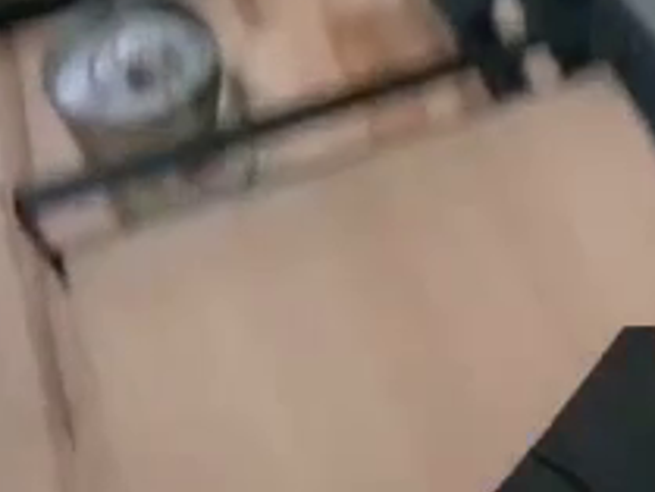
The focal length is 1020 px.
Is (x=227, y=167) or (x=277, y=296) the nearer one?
(x=277, y=296)

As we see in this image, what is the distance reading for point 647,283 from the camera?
0.315 m

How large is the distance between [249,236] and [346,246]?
3.2 cm

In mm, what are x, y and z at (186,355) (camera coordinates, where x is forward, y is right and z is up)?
(327, -40, -33)

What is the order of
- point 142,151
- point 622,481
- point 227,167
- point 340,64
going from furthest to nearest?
point 340,64 > point 227,167 > point 142,151 > point 622,481

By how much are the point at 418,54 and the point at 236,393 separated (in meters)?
0.305

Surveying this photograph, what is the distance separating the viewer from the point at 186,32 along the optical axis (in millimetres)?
477

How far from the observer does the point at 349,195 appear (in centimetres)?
34.8

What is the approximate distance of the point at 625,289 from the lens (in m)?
0.315

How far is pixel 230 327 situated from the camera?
330 mm

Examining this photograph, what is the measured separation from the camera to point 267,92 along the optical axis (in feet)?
1.873

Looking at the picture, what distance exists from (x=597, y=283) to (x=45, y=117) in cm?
35.8

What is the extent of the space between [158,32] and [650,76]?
0.617 m

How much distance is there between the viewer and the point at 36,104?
0.585 meters

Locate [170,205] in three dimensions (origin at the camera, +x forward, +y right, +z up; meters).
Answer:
(0.507, -0.070, 0.020)

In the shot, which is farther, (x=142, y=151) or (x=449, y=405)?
(x=142, y=151)

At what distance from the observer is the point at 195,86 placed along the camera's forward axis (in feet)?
1.510

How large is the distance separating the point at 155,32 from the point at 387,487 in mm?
263

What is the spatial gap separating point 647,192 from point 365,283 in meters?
0.099

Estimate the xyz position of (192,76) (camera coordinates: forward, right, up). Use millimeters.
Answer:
(463, -56, 74)

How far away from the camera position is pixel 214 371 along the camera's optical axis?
32.2cm

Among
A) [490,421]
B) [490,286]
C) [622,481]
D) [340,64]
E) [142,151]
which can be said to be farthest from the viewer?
[340,64]

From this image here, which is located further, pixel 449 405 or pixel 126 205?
pixel 126 205
